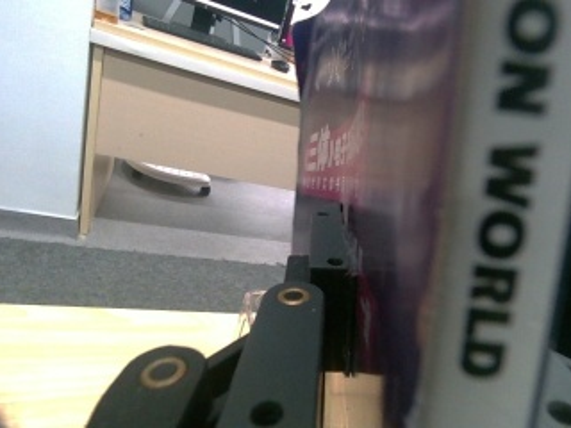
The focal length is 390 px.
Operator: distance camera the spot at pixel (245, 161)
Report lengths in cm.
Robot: Approximately 145.0 cm.
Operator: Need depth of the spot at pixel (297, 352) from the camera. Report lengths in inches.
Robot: I'd estimate 2.5 in.
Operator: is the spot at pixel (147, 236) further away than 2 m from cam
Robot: Nope
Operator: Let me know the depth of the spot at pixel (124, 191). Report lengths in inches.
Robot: Approximately 70.5 in.
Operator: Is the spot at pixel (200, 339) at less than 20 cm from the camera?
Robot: Nope
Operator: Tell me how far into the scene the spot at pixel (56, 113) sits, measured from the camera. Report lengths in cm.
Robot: About 121.5 cm.
